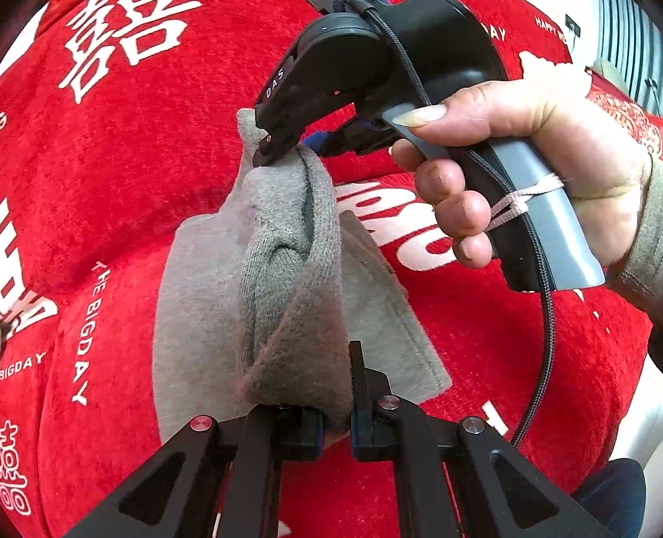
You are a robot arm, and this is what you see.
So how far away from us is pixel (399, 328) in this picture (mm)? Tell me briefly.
The depth is 196 millimetres.

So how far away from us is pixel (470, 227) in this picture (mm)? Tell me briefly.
The depth is 91 millimetres.

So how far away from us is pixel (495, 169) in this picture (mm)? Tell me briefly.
The depth is 82 millimetres.

